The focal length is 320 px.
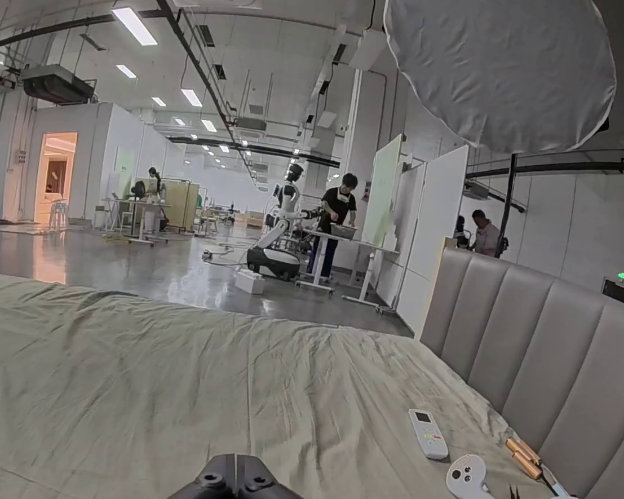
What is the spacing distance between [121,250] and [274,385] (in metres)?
4.629

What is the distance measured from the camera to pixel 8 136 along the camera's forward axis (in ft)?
15.020

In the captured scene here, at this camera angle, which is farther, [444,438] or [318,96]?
[318,96]

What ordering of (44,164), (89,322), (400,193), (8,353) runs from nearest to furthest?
(8,353) → (89,322) → (400,193) → (44,164)

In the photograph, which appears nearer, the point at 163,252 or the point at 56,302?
the point at 56,302

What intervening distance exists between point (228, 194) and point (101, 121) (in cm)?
331.1

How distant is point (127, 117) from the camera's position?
246.33 inches

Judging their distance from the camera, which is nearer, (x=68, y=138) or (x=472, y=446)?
(x=472, y=446)

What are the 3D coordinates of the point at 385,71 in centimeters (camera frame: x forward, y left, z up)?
(590.5, -160.2, 358.6)

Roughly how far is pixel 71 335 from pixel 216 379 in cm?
35.0

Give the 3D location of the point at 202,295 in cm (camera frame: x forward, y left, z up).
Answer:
(286.7, 103.0, -41.5)

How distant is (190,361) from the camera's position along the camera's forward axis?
58.6 centimetres

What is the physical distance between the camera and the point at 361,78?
5880mm

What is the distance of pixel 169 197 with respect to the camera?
21.352ft

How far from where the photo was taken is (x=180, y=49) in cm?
569.0

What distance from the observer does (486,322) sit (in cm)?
78.5

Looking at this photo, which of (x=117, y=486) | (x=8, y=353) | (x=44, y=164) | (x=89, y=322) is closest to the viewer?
(x=117, y=486)

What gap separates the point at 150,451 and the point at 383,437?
0.381 meters

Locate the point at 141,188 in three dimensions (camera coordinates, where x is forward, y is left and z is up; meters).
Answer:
(5.632, 3.230, 1.339)

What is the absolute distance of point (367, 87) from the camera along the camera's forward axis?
232.18 inches

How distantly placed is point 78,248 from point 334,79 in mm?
6051

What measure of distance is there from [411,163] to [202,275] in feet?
10.345

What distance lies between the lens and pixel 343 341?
92.2 centimetres
